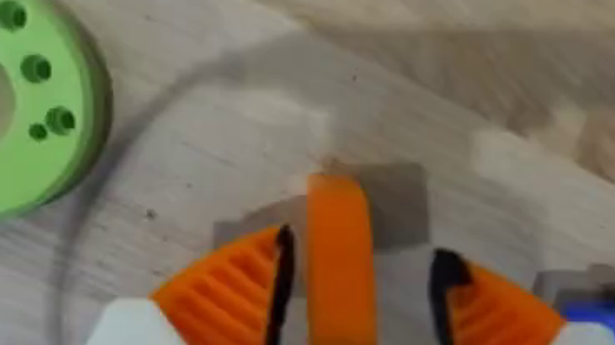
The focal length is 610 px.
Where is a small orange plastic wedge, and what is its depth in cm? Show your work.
Position in the image: (340, 279)
Opposite edges: (307, 264), (372, 262)
Apparent size = sqrt((372 - 307)^2 + (264 - 262)^2) = 65 px
Actual size ≈ 2.0 cm
Distance from the camera = focal length * actual size / apparent size = 610 * 2.0 / 65 = 18.8 cm
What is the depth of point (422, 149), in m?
0.249
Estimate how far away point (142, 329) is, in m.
0.155
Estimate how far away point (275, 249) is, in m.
0.182
